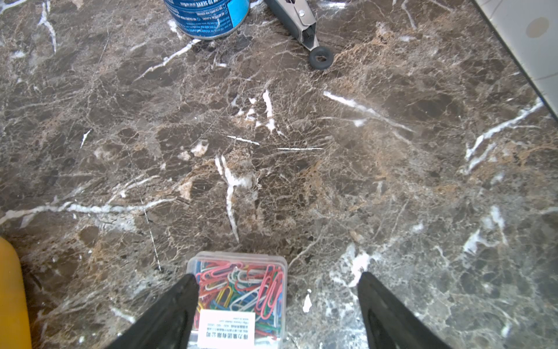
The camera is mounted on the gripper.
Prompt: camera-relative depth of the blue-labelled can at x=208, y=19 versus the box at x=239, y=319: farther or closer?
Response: farther

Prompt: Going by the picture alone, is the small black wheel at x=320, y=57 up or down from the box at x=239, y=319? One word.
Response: up

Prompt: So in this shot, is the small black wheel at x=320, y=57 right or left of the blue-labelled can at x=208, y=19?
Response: right

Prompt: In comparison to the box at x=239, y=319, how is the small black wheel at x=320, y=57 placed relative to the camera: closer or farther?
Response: farther

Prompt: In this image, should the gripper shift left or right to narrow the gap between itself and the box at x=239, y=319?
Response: left

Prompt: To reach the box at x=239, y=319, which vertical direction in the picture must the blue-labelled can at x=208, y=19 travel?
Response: down

